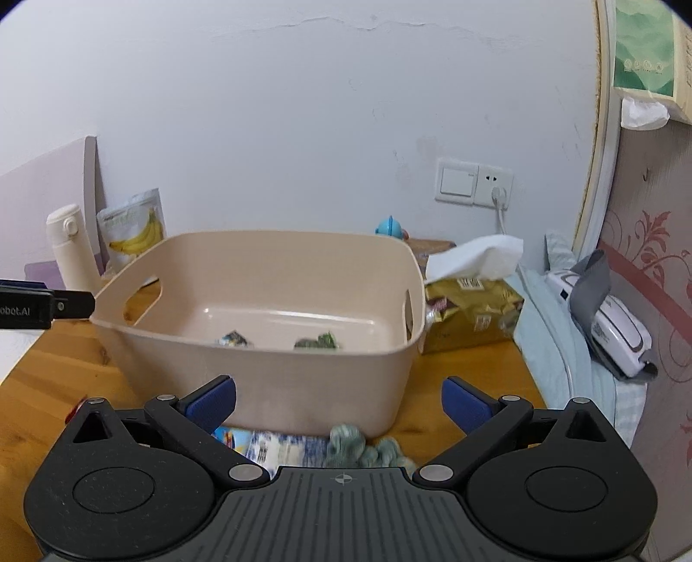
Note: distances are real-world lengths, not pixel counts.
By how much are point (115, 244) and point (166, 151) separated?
27.0cm

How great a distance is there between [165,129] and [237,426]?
2.071 ft

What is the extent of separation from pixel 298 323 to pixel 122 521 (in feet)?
1.22

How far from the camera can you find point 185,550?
0.112ft

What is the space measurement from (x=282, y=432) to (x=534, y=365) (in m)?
0.32

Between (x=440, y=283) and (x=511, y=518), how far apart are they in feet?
1.11

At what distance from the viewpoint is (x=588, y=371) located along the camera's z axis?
38.0 cm

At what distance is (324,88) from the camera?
0.51m

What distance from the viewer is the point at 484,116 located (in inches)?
20.75

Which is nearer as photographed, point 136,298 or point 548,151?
point 136,298

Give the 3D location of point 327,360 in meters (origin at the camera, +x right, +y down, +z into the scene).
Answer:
(-0.010, 0.034, 0.197)

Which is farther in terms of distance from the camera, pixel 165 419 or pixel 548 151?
pixel 548 151

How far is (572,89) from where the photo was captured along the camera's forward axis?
0.46 meters

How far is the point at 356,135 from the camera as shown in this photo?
565 millimetres

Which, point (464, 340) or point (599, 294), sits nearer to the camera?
point (464, 340)

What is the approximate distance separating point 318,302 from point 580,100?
72.7cm

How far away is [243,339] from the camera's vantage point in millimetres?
350

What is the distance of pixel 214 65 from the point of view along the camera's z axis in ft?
1.56

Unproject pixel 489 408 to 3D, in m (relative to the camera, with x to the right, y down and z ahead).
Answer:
(0.047, 0.033, 0.093)

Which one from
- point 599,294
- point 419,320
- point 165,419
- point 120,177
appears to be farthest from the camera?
point 120,177

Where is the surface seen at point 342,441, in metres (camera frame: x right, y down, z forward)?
(0.000, 0.096, 0.212)

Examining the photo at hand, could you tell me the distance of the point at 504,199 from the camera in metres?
0.61

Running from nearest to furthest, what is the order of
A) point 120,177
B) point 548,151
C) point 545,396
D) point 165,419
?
point 165,419, point 545,396, point 548,151, point 120,177
